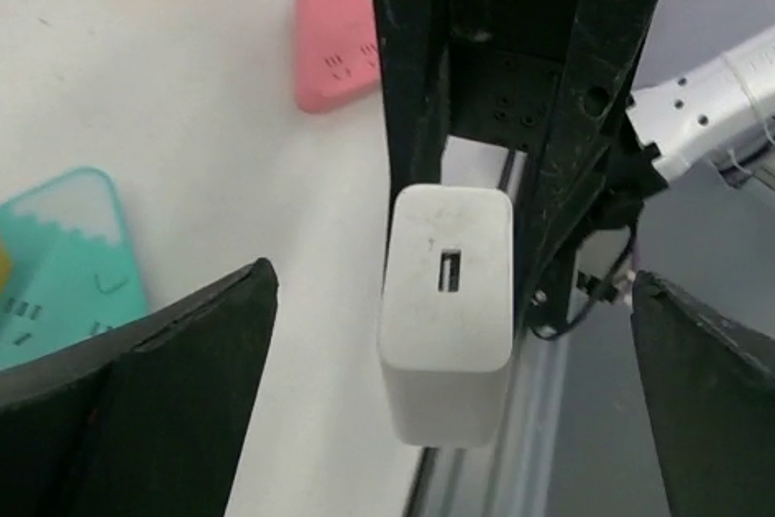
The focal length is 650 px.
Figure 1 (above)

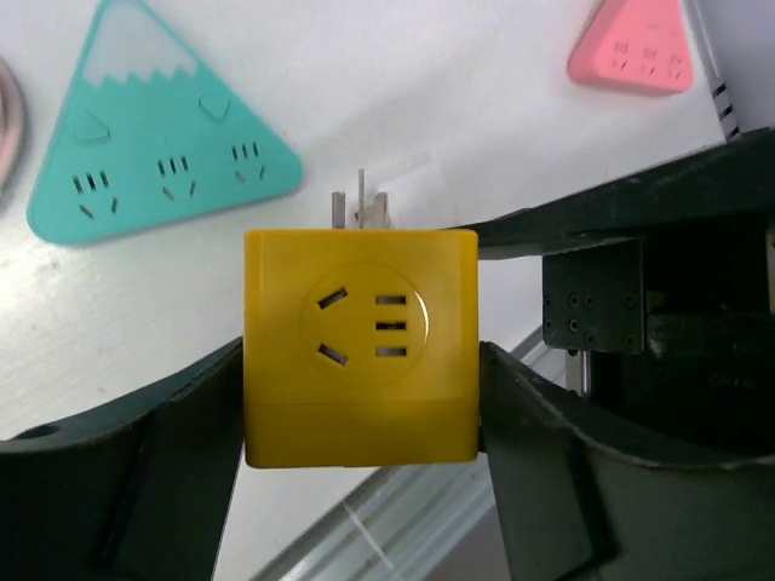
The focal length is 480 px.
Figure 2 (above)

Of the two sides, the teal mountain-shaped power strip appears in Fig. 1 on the left.
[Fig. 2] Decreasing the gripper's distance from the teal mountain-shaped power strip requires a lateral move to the left.
